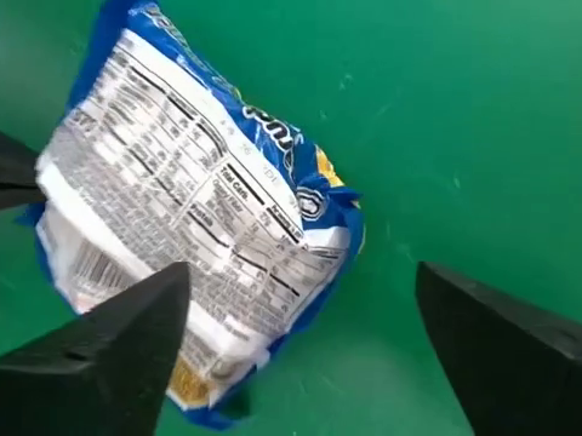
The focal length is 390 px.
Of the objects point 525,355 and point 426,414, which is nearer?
point 525,355

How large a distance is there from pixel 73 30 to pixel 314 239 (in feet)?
0.572

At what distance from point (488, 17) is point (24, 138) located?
0.723 feet

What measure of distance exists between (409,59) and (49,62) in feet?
0.589

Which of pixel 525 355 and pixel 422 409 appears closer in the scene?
pixel 525 355

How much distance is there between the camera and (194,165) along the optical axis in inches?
4.95

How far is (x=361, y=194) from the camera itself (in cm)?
14.9

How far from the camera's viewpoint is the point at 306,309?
13.6 cm

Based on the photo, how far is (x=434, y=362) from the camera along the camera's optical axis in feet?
0.461

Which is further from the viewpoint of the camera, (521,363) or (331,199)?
(331,199)

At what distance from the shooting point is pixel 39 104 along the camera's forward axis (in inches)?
7.96

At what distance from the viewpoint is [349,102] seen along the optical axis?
0.156 metres

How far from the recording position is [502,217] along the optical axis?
0.138m

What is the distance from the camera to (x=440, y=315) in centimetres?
9.8

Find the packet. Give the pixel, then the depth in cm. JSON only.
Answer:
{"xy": [193, 230], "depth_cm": 12.7}

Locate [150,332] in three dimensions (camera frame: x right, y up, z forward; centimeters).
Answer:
(-2.8, -2.3, 7.8)

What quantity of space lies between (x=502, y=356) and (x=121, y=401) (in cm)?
7.0

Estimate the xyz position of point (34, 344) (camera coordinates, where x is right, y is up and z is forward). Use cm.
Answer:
(-4.2, -2.1, 6.3)
